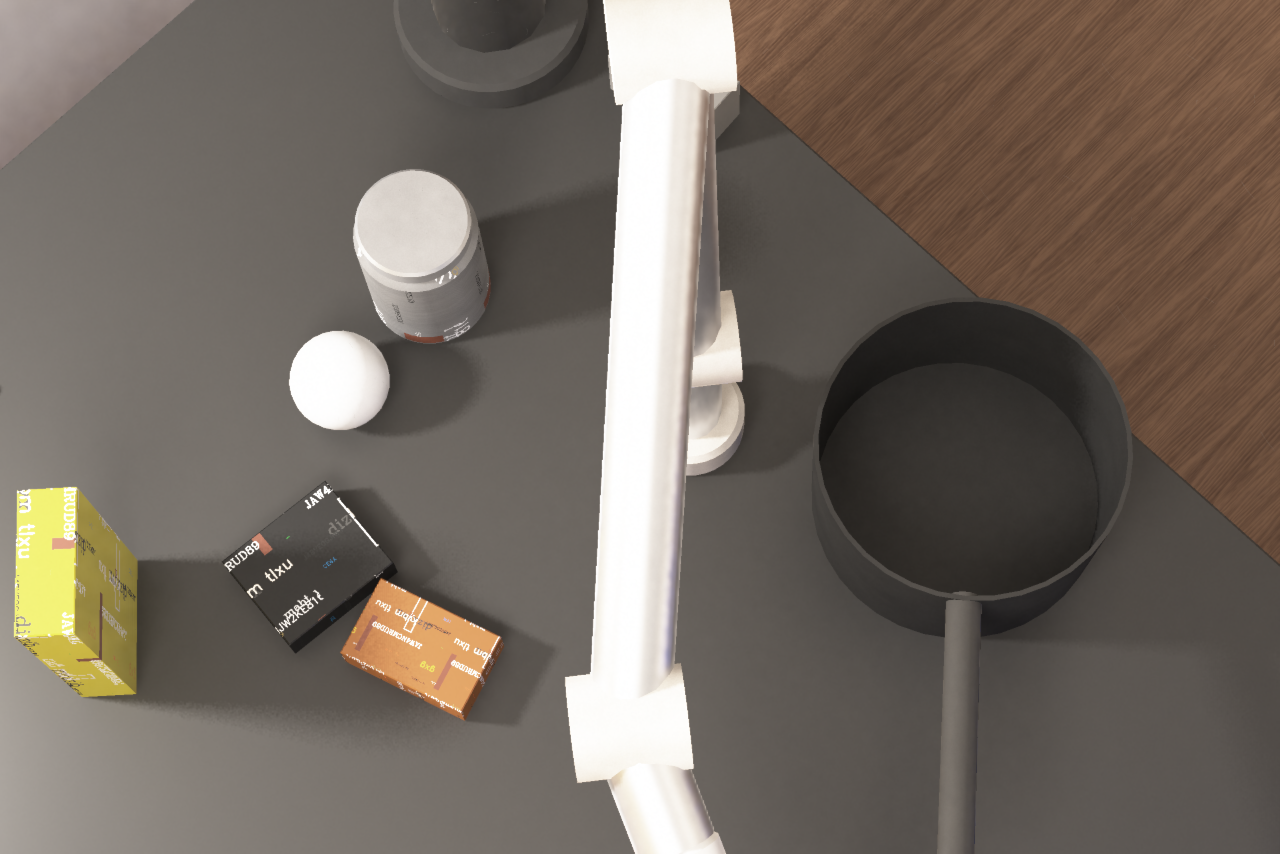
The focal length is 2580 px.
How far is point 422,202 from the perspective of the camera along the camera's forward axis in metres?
1.67

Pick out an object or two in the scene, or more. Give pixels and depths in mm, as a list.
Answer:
- pot (967, 489): 1724 mm

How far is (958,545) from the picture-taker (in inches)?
67.42

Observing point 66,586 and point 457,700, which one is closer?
point 66,586

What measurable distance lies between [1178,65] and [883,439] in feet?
3.08

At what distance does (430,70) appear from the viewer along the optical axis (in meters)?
1.80

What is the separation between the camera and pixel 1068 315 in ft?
8.02

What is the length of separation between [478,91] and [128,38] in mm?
474

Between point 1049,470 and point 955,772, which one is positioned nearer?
point 955,772

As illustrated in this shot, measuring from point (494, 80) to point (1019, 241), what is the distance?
0.82 metres

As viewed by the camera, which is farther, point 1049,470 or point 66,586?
point 1049,470

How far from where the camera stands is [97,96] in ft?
6.01

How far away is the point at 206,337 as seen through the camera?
177.5cm

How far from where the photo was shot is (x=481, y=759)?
1681 mm

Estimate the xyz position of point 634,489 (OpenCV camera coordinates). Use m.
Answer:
(-0.003, 0.032, 1.322)

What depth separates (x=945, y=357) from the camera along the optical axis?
1.74m

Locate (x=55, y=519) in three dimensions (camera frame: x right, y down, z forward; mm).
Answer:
(-353, 56, 1555)

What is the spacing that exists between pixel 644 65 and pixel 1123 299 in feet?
4.12
